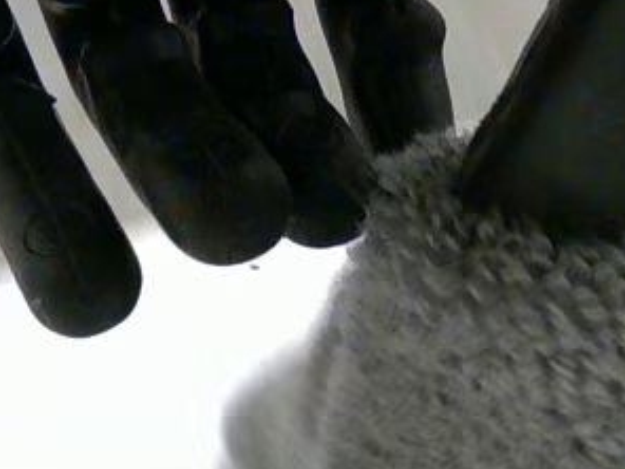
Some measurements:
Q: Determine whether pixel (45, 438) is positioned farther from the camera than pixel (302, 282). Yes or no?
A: no
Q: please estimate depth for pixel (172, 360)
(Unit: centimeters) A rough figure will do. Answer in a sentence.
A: The range from the camera to pixel (172, 360) is 38cm.
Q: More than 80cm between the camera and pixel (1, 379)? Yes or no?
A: no
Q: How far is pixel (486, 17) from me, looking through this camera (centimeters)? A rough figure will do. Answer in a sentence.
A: Judging by eye, pixel (486, 17) is 67cm from the camera.
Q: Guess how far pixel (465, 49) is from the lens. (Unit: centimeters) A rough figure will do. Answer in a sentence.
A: In camera coordinates, pixel (465, 49) has a depth of 67cm.
